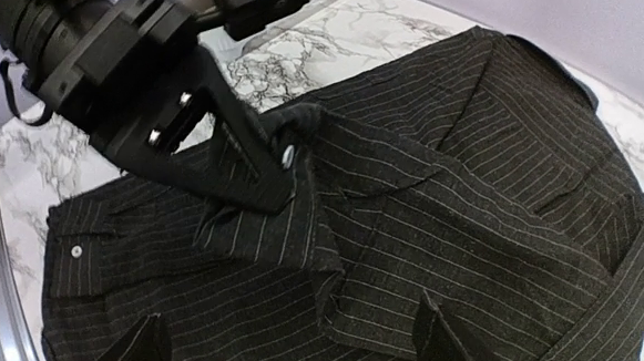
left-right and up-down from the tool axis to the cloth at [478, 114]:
Right by 21.6 cm, down by 5.1 cm
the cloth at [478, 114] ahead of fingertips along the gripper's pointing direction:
28.9 cm
